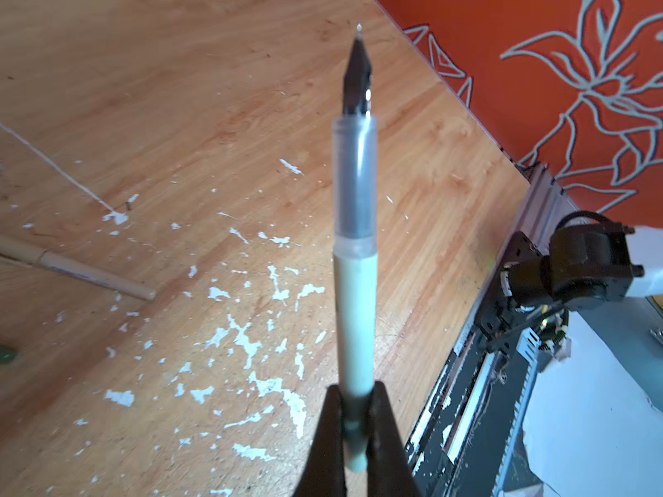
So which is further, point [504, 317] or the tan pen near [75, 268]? point [504, 317]
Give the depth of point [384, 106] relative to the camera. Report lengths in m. 0.433
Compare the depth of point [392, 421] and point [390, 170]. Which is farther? point [390, 170]
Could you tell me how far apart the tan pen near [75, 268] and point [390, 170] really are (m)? 0.352
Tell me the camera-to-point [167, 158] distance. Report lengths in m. 0.295
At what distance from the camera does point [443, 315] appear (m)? 0.357
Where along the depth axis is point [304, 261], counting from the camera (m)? 0.313
